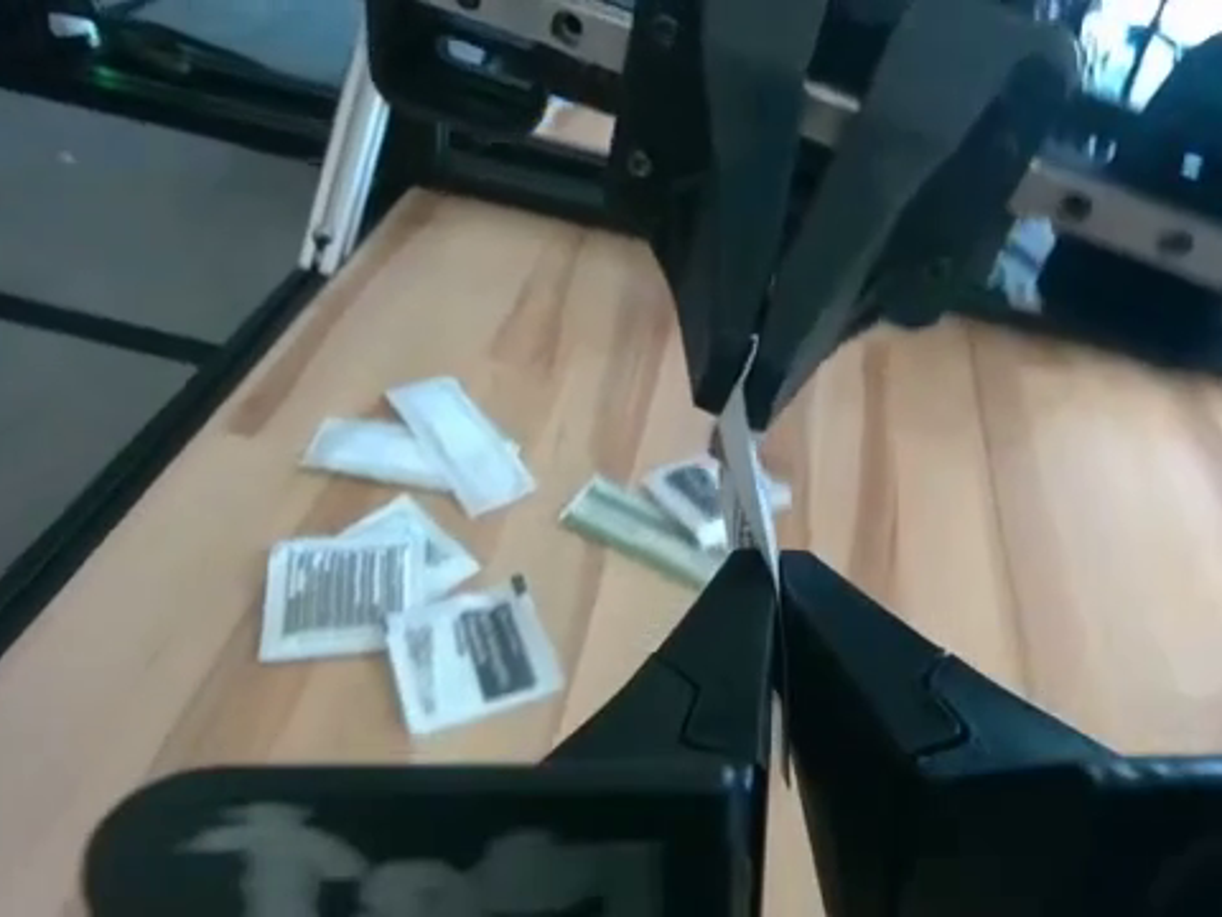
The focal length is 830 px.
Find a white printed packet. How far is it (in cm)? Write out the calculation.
Position in the image: (344, 582)
Endpoints: (266, 600), (419, 595)
Size in the image = √((419 - 266)² + (600 - 595)²) = 153 px
Real size ≈ 5.4 cm
Depth = focal length · real size / size in the image = 830 · 5.4 / 153 = 29.3 cm
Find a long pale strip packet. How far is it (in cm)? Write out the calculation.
Position in the image: (464, 441)
Endpoints: (433, 460), (489, 421)
Size in the image = √((489 - 433)² + (460 - 421)²) = 68 px
Real size ≈ 3.3 cm
Depth = focal length · real size / size in the image = 830 · 3.3 / 68 = 40.3 cm
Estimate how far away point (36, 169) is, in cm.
185.0
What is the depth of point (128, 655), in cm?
28.2
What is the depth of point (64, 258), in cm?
165.8
